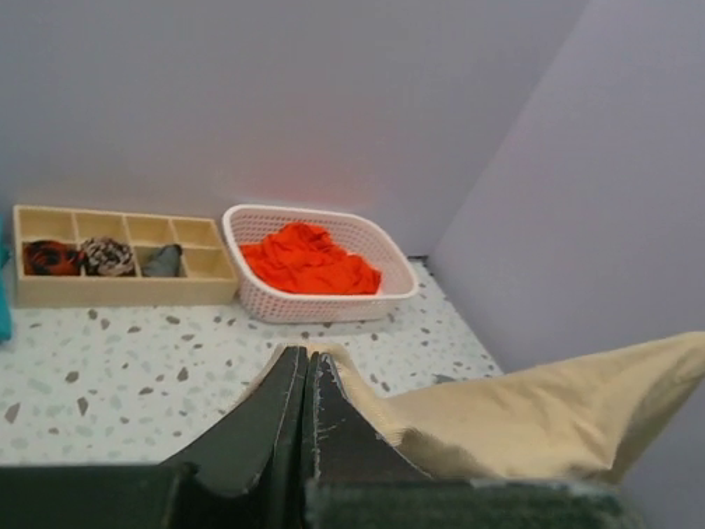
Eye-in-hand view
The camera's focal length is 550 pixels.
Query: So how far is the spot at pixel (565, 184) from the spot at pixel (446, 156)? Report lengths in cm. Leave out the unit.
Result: 23.7
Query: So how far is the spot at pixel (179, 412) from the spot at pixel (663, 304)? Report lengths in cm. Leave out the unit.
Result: 76.3
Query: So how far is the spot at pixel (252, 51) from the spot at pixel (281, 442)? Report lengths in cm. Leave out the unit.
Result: 80.1
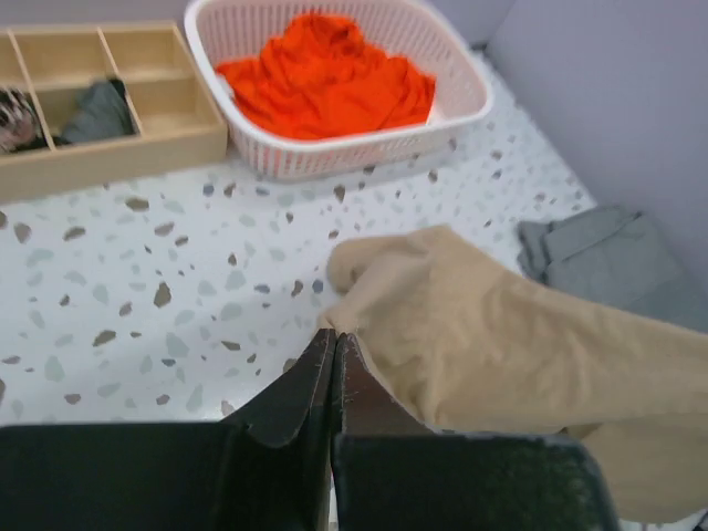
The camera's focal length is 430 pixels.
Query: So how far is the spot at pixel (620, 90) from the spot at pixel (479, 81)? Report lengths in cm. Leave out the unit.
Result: 24.3
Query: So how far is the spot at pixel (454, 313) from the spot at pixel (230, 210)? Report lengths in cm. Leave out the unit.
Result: 25.4
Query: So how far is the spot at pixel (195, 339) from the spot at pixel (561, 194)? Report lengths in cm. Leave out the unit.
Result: 55.2
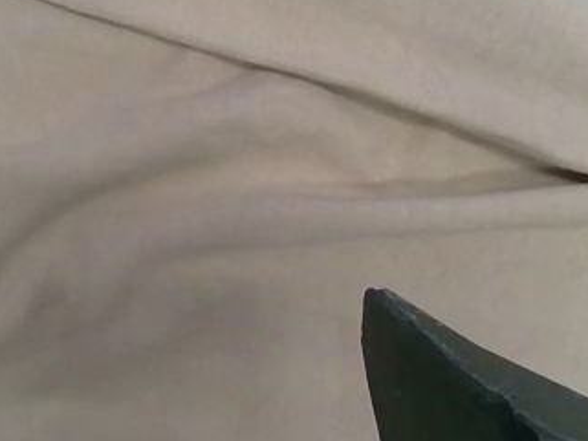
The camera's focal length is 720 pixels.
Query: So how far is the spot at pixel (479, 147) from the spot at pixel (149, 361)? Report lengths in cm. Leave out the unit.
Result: 11.8
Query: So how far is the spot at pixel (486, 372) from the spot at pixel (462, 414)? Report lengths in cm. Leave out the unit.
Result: 0.8
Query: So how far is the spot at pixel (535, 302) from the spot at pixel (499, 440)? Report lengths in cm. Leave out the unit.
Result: 15.0
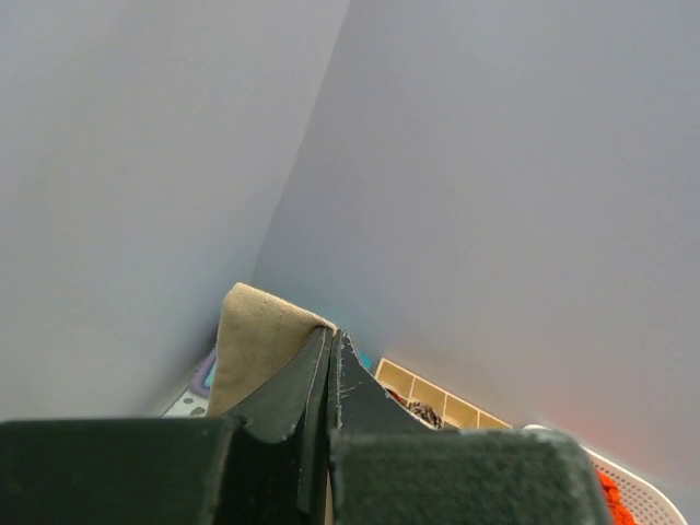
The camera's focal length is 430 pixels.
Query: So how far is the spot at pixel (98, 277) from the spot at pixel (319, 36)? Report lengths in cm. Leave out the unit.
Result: 42.9
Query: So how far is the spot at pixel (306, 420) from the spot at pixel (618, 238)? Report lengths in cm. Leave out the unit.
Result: 73.9
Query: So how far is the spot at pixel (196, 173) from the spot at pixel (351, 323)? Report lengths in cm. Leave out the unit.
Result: 50.4
